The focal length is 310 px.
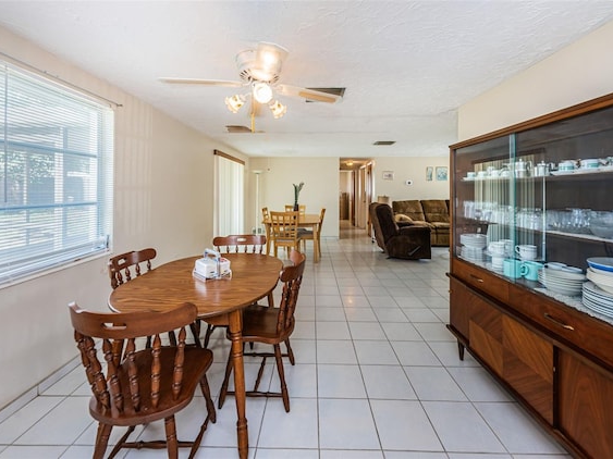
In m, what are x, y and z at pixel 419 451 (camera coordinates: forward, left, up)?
(1.44, -0.53, -1.05)

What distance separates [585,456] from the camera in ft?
3.94

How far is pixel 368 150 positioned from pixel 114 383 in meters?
6.07

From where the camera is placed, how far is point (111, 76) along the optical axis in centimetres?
237

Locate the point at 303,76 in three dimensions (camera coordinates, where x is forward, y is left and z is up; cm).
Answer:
(235, 2, 117)

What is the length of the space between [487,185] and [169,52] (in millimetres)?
2342

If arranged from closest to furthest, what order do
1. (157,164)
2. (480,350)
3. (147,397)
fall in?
1. (147,397)
2. (480,350)
3. (157,164)

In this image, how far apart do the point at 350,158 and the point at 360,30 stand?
6.78m

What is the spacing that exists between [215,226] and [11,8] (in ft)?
13.5

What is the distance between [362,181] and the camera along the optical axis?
1022 centimetres

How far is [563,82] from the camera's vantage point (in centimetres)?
180

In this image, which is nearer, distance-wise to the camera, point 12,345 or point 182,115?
point 12,345

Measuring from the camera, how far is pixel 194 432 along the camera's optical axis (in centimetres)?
157

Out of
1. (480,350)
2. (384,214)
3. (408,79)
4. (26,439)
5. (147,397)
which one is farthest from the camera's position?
(384,214)

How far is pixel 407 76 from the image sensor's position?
2.35 meters

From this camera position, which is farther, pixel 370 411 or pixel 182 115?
pixel 182 115

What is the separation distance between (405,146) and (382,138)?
1.07m

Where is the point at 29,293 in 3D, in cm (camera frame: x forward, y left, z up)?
(182, 163, -38)

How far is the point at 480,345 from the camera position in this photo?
193cm

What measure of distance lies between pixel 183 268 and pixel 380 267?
3.76 m

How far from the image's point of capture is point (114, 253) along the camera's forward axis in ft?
8.68

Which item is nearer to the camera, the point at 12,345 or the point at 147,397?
the point at 147,397

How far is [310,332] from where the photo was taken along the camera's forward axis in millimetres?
2705
